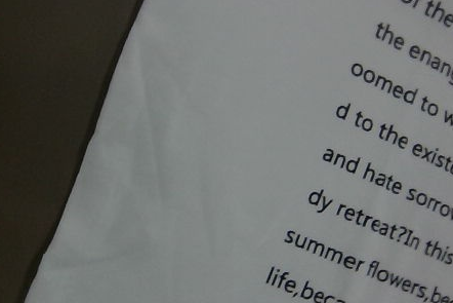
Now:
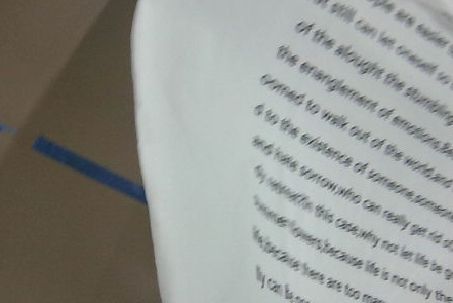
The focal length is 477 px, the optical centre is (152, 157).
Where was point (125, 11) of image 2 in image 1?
[59, 184]
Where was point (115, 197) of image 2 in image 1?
out of view
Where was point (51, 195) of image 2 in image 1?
out of view
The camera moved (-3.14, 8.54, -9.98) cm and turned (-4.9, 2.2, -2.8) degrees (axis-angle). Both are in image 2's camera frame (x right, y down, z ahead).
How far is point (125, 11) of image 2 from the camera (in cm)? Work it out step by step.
Same point in image 1: (59, 184)
Lens distortion: small
With the camera's turn undone = (59, 184) rotated by (4.9, -2.2, 2.8) degrees = (40, 138)
Shift in y = 138 − 11 = 127 px
Pixels from centre = 138 − 157 = -19 px
Depth = (focal length × move down − pixels from centre × move ahead) / shift = (477 × 8.54 − (-19) × (-9.98)) / 127 = (4073.58 − 189.62) / 127 = 3883.96 / 127 = 30.6 cm
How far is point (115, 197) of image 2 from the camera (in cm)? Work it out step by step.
Same point in image 1: out of view, so can't triangulate
Estimated depth ≈ 32.4 cm
